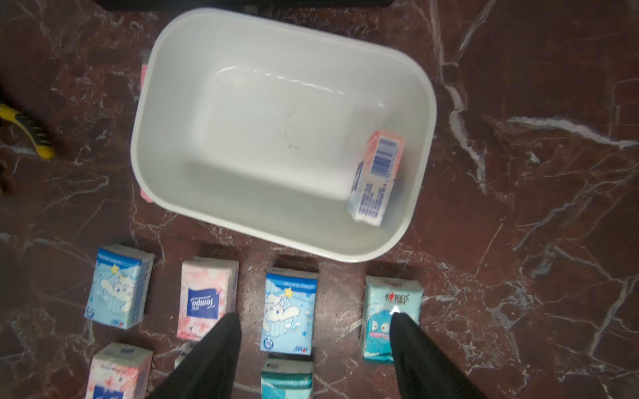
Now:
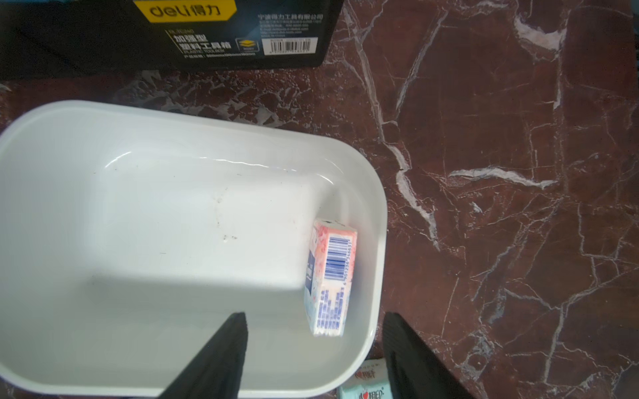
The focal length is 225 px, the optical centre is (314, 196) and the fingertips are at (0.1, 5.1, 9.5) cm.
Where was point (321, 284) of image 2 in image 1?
[367, 178]
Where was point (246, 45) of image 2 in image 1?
out of view
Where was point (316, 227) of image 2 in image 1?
[368, 139]
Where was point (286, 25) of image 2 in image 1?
out of view
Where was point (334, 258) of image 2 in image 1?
[381, 157]
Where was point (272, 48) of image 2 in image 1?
out of view
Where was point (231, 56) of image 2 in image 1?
out of view
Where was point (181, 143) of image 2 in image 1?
[268, 61]
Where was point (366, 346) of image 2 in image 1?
[397, 236]
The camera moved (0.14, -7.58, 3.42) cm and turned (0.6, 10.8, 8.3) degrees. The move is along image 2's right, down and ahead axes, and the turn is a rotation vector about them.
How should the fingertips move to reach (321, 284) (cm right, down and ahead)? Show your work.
Match in image 1: (367, 178)
Lens distortion: small
With the camera's turn undone = (367, 178) rotated by (-0.6, -10.8, -8.3) degrees = (321, 177)
Parallax in y = 177 - 284 = -107 px
Pixels from centre = 177 - 196 = -19 px
Depth = (focal length * move down - pixels from centre * move ahead) / parallax = (225 * (-7.58) - (-19) * 3.42) / (-107) = (-1705.5 - (-64.98)) / (-107) = -1640.52 / (-107) = 15.3 cm
Right of the camera ~ 0.5 cm
Down from the camera ~ 5.6 cm
Offset = (right, down, depth) - fingertips = (0.5, 5.6, 15.3) - (0.1, 5.1, 9.5) = (0.4, 0.5, 5.8) cm
Would the fingertips close on that exact spot? no
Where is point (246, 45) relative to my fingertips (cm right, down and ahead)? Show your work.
Match in image 1: out of view, so can't triangulate
Depth by eye ~ 16.8 cm
Right of the camera ~ -5.1 cm
Down from the camera ~ -10.6 cm
Offset = (right, down, depth) - fingertips = (-5.1, -10.6, 16.8) - (0.1, 5.1, 9.5) = (-5.2, -15.7, 7.3) cm
Would the fingertips close on that exact spot? no
